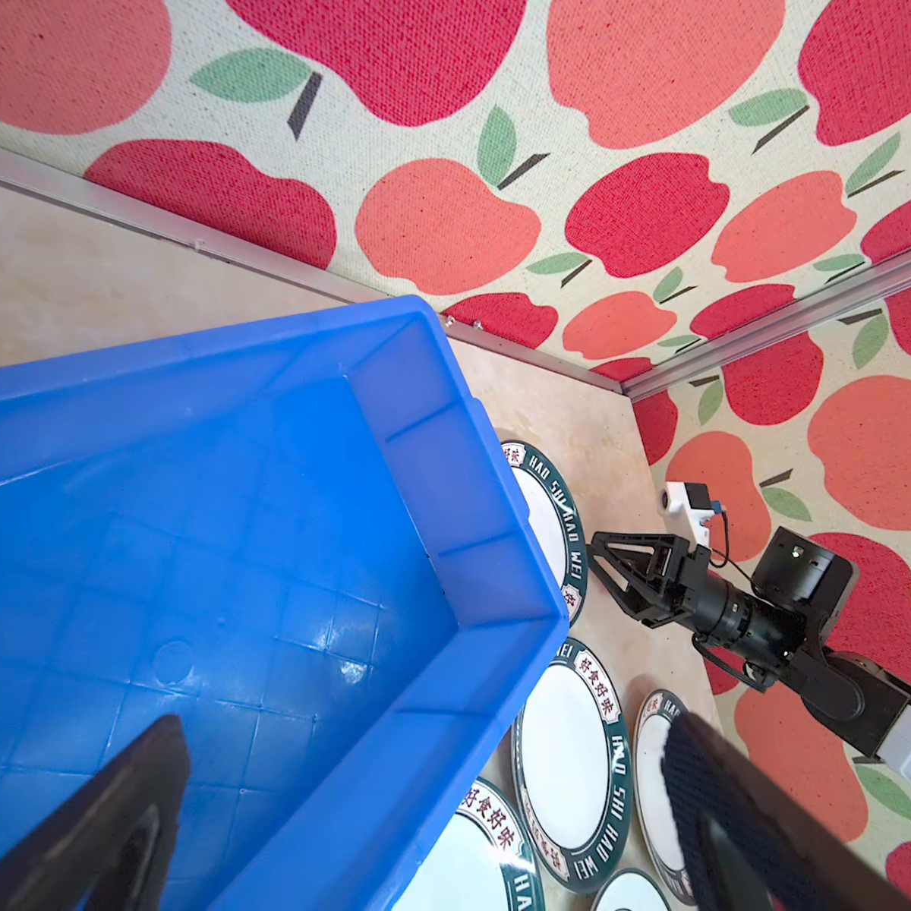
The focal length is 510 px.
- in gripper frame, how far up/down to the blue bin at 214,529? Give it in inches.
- down 3.4 in
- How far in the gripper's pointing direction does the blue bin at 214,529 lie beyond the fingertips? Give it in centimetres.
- 18.4 cm
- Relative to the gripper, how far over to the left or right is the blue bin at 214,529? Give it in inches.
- left 4.8 in
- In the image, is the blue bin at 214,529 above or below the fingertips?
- above
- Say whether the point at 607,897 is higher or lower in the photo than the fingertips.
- lower
